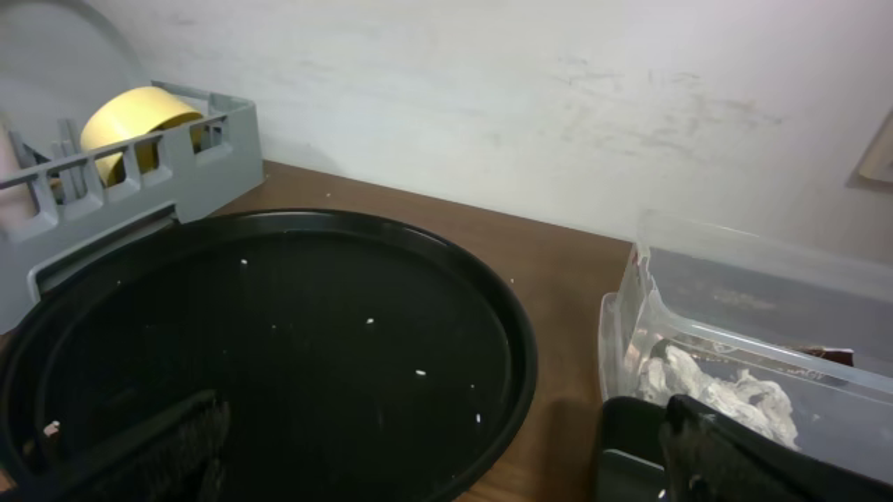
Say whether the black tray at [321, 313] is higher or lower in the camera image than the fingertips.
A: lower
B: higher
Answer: B: higher
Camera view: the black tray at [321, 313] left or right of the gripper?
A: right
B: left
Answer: B: left
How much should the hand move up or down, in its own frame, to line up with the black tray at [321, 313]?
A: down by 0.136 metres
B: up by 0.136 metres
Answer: A: down by 0.136 metres
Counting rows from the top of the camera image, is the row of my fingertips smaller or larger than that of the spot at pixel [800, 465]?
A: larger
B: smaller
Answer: B: smaller
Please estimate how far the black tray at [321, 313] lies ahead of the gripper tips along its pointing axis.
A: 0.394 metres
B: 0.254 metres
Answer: B: 0.254 metres
